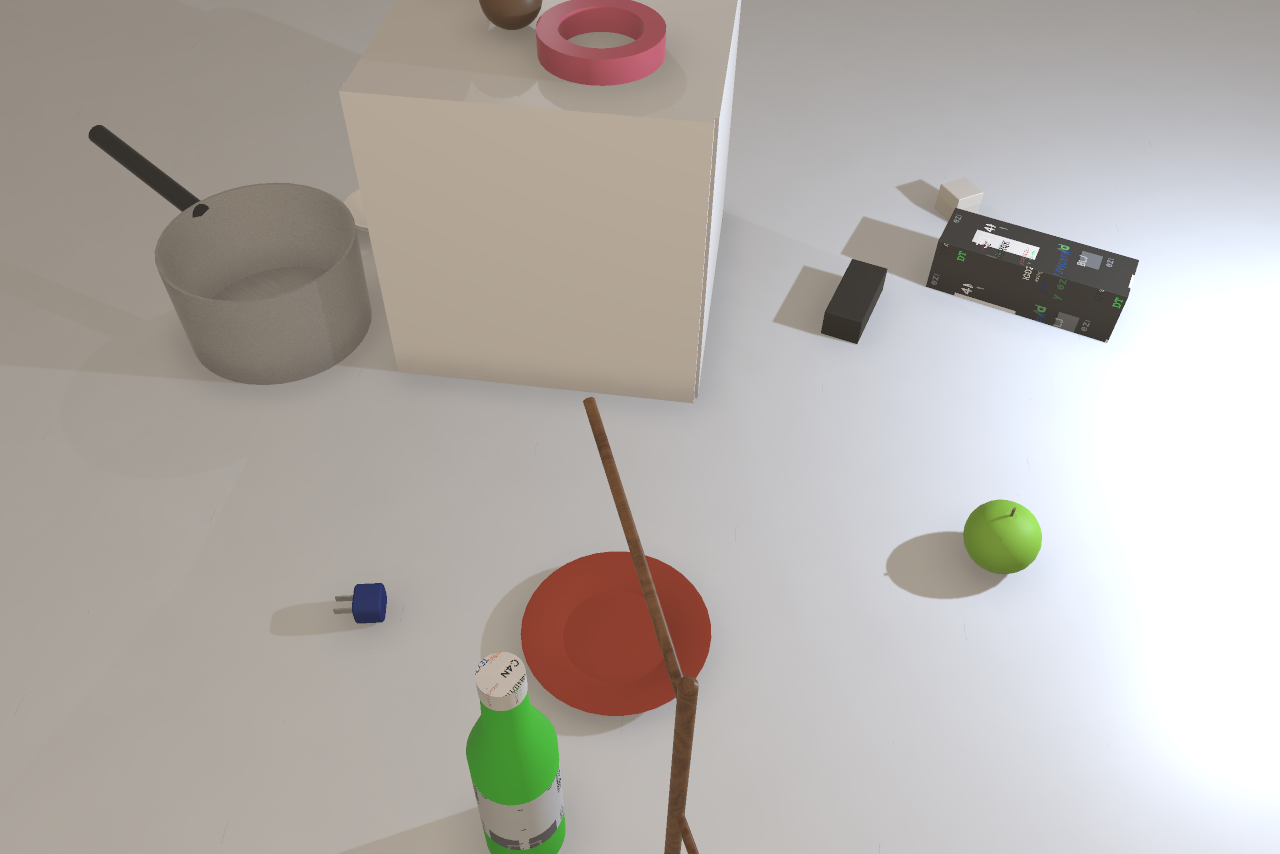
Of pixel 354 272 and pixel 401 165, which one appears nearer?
pixel 401 165

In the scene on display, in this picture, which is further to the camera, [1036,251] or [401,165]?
[1036,251]

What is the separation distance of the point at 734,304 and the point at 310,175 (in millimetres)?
585

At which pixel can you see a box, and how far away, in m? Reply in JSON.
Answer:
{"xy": [854, 301], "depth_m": 1.168}

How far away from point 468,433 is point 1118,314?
0.702 meters

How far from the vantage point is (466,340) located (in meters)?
1.082

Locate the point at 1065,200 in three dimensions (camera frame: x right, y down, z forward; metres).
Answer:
(0.542, -0.289, 1.358)

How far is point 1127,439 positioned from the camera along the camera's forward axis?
1079mm

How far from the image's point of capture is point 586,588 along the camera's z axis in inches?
36.93

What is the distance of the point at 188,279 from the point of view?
1153 mm

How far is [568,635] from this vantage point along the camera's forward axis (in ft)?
2.984

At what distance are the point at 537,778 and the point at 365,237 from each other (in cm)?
80.0

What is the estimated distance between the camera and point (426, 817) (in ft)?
2.641

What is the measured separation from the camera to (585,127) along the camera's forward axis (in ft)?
2.897

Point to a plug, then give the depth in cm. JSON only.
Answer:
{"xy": [365, 603], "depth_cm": 90.2}

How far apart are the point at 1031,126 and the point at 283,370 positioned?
1.047 metres

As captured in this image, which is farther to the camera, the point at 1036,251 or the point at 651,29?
the point at 1036,251

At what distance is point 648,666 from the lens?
0.890 metres

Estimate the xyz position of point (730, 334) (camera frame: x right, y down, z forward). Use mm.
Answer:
(100, -102, 1177)
